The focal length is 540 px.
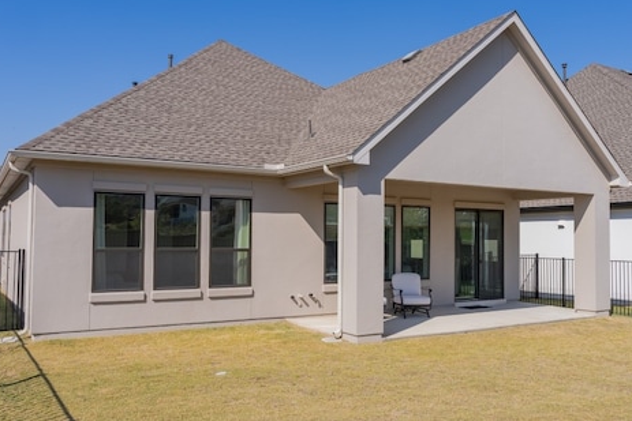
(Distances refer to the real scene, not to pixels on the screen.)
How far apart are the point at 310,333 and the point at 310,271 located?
2222 mm

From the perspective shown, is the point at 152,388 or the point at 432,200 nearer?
the point at 152,388

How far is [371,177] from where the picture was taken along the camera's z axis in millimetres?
10404

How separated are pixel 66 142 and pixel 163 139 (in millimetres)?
1926

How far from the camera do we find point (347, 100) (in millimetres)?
14000

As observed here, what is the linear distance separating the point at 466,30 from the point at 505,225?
619 centimetres

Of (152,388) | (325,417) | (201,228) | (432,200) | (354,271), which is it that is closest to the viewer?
(325,417)

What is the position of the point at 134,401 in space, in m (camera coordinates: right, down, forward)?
(-2.21, 2.33, 6.71)

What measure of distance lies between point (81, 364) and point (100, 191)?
3792mm

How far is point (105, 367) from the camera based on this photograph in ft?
27.8

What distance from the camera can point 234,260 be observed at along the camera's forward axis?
12381mm

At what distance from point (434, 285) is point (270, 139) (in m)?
6.06

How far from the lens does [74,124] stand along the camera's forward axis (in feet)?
37.2

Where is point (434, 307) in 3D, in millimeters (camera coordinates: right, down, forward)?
(3305, 2691, 14878)

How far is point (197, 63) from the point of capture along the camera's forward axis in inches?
600

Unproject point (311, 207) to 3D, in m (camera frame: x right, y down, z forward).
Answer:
(-0.09, -0.07, 13.24)

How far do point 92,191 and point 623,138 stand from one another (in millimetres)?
17786

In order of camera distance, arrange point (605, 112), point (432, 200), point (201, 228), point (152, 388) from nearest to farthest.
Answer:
point (152, 388), point (201, 228), point (432, 200), point (605, 112)

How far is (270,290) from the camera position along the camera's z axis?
12.7 metres

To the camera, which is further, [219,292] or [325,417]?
[219,292]

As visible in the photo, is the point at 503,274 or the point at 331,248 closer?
the point at 331,248

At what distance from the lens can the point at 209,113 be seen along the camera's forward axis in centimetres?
1347

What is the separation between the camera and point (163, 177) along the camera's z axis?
38.2 ft
